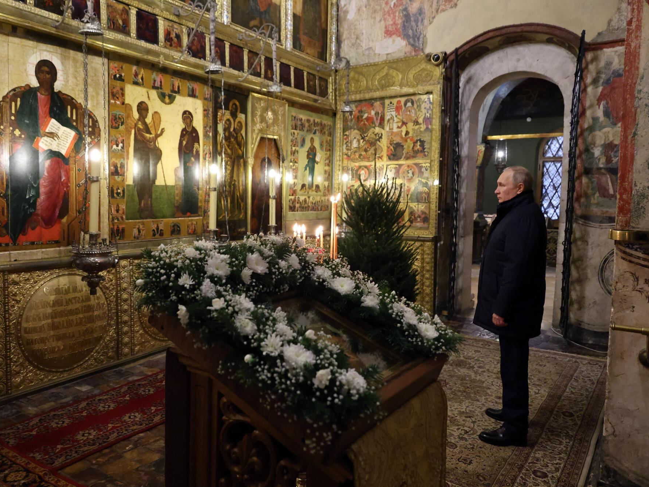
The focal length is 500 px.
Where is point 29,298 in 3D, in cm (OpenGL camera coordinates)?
(-268, -50, -452)

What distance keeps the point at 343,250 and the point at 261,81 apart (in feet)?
10.6

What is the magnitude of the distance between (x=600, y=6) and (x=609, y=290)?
12.0 feet

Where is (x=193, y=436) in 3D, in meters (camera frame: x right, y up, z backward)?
(-0.59, -0.86, -2.24)

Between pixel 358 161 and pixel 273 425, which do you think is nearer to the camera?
pixel 273 425

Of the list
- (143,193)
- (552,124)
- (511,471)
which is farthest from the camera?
(552,124)

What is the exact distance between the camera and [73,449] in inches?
141

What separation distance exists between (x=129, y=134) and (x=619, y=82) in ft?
19.6

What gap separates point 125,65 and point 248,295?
413cm

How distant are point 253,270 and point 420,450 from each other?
1.05 meters

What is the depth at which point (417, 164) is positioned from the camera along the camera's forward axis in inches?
315

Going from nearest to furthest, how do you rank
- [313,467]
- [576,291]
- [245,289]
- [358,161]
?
[313,467] → [245,289] → [576,291] → [358,161]

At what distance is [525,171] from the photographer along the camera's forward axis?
373 cm

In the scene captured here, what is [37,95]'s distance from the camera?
14.8ft

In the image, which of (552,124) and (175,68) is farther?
(552,124)

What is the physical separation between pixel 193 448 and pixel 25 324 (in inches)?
122

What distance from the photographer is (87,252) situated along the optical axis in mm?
4394

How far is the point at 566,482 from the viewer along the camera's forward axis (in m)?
3.25

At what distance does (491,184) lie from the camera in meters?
16.8

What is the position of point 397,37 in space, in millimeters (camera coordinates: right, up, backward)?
(1173, 3299, -8071)

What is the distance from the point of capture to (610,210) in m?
6.51

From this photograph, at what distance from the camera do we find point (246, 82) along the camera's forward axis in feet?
22.1

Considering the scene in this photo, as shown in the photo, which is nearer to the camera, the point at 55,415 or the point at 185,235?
the point at 55,415
